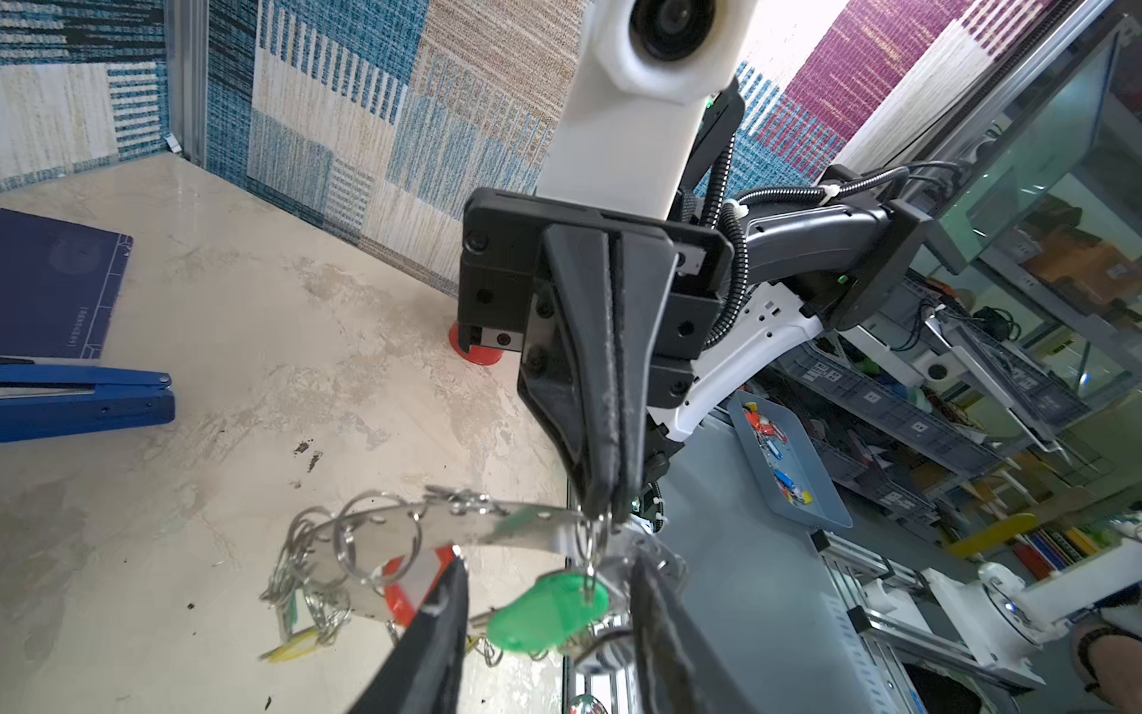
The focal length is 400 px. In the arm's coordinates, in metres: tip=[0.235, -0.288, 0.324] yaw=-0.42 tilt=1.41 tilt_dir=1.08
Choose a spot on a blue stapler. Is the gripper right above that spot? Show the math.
Blue stapler: at (104, 400)
Spot straight below the gripper: below the image
Offset right in the image ≈ -0.262 m
Offset up in the image ≈ 0.191 m
Image right, in the arm's axes = (cos(yaw), sin(yaw)) = (cos(-0.42), sin(-0.42)) = (0.913, -0.408)
Image up, in the arm's axes = (-sin(yaw), cos(yaw)) = (0.408, 0.913)
Move = offset right × image right + offset up × image up = -0.262 × (0.913, -0.408) + 0.191 × (0.408, 0.913) = (-0.161, 0.281) m
Target = tip + move = (0.235, -0.288) + (-0.161, 0.281) = (0.074, -0.007) m
Length of the move = √((-0.161)² + 0.281²) = 0.324 m
Lined up (within 0.02 m)? 0.324 ≥ 0.02, so no
